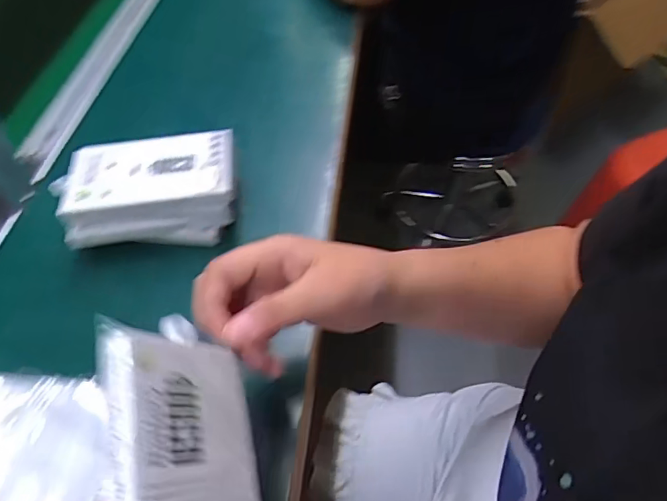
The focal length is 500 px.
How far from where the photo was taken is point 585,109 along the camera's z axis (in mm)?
1766

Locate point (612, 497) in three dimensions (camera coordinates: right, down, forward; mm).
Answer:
(113, 100, 201)

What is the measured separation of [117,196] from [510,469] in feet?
1.109

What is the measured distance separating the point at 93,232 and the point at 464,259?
301mm

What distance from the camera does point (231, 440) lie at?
0.787ft

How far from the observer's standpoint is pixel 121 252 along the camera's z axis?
1.436ft

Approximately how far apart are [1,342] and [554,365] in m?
0.404

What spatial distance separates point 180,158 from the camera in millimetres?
425

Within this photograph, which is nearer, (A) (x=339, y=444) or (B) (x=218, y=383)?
(B) (x=218, y=383)

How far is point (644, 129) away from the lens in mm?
1768

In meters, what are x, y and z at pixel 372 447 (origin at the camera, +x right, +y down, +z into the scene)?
(0.035, 0.180, 0.455)

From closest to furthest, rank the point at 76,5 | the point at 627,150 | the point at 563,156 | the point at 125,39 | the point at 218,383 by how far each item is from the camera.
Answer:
the point at 218,383 < the point at 125,39 < the point at 627,150 < the point at 76,5 < the point at 563,156

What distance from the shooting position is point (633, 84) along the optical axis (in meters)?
1.753

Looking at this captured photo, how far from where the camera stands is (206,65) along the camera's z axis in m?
0.572

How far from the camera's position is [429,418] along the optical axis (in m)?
0.467

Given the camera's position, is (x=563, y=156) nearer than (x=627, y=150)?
No

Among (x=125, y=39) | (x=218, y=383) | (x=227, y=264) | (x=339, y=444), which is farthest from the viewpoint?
(x=125, y=39)

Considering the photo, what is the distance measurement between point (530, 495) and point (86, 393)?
11.37 inches

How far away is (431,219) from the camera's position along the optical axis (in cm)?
134.2

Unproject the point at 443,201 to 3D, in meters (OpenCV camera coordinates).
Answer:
(0.289, -0.129, 1.303)

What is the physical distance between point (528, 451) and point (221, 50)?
0.522m

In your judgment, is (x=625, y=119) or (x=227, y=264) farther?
(x=625, y=119)

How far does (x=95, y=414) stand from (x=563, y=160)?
1738 millimetres
